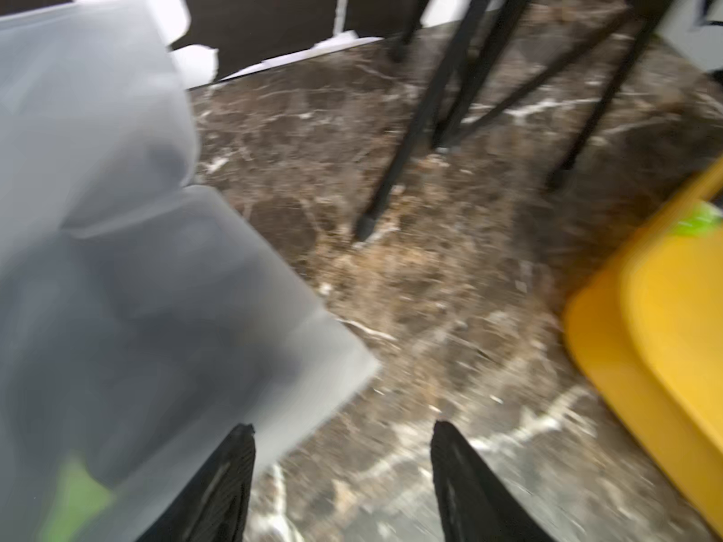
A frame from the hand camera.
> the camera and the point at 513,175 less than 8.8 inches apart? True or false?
false
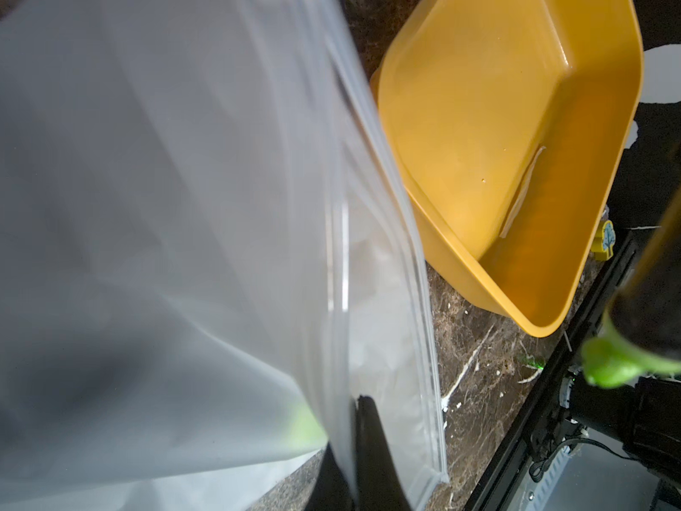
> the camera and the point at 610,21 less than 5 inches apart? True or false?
false
